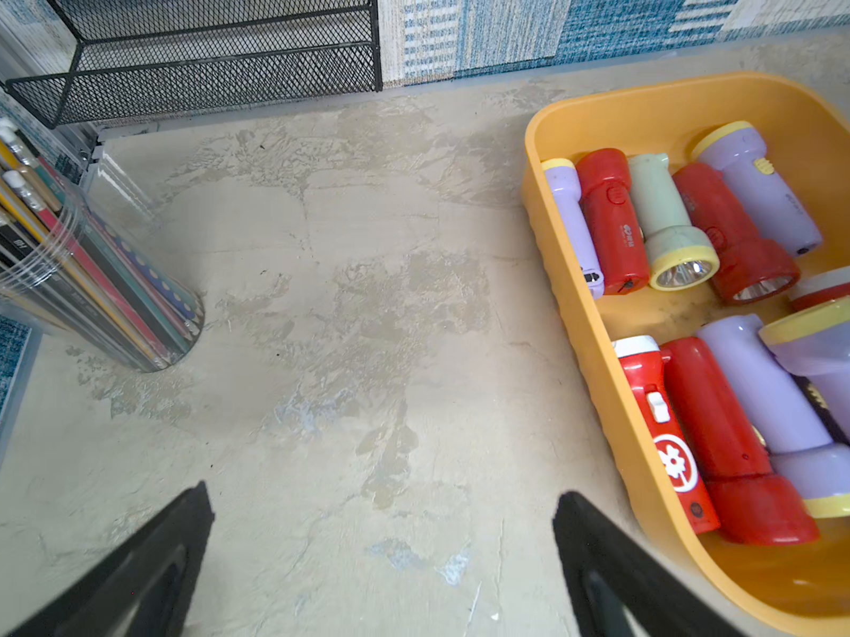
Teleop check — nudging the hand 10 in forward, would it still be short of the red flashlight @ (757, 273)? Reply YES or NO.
NO
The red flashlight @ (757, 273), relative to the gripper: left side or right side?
right
